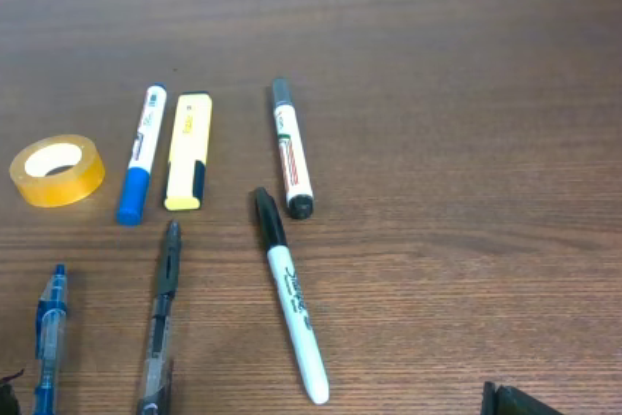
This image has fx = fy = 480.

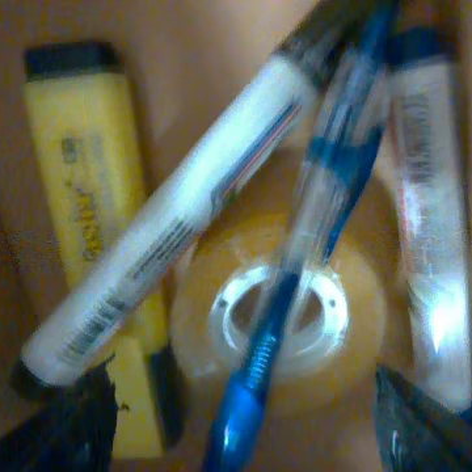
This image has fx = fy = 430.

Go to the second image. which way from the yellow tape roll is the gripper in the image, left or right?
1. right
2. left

2

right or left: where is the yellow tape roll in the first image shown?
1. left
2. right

1

